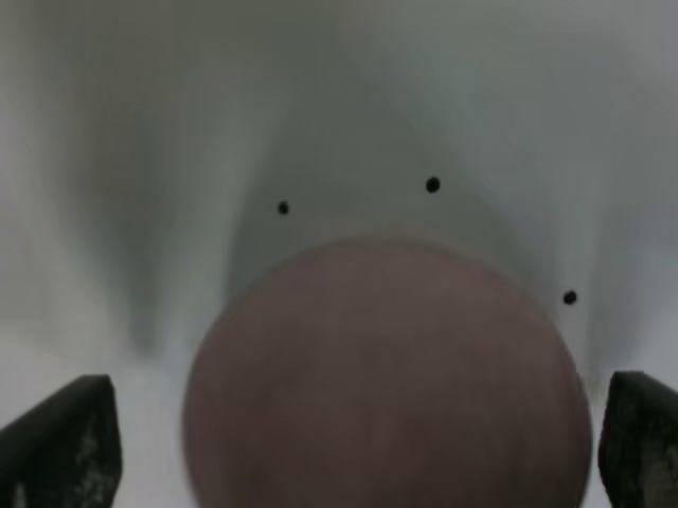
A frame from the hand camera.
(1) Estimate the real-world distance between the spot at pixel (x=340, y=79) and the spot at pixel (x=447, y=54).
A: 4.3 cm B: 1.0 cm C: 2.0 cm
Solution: C
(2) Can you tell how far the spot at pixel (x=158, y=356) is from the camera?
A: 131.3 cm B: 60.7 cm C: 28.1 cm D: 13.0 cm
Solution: D
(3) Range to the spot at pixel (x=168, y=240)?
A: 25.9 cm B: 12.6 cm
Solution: B
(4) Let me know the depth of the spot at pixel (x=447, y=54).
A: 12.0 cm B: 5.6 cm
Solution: A
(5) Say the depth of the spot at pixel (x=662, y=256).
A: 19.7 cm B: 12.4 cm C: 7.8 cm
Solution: B
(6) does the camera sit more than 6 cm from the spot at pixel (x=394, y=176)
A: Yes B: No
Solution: A
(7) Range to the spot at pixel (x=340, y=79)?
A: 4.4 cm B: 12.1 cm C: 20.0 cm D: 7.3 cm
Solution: B
